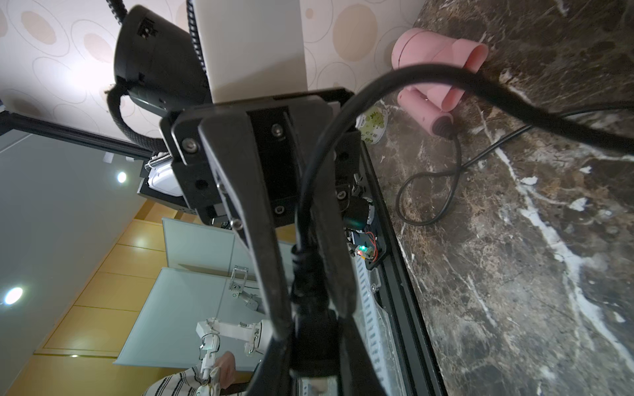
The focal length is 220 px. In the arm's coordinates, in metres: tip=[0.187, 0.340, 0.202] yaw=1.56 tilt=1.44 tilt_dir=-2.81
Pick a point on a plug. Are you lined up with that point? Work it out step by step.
Plug: pixel (310, 322)
Spot straight below the gripper: (595, 357)
Offset right in the picture ≈ 0.016 m, ignoring height (the point only appears left of the landing spot because of the viewpoint)
Offset up in the picture ≈ -0.005 m, ignoring height (the point only appears above the landing spot because of the viewpoint)
Picture right, in the arm's axes = (cos(yaw), sin(yaw)) = (cos(1.56), sin(1.56)) = (0.011, 1.000)
Picture up, in the arm's axes = (-sin(yaw), cos(yaw)) = (-1.000, 0.011)
Move = offset right * picture right + offset up * picture up = 0.016 * (0.011, 1.000) + (-0.005) * (-1.000, 0.011) = (0.005, 0.016) m
Target = tip + move = (0.187, 0.340) + (0.005, 0.016) = (0.192, 0.356) m
Distance to move = sqrt(0.005^2 + 0.016^2) = 0.017 m
Lined up (within 0.02 m)? 0.017 < 0.02, so yes
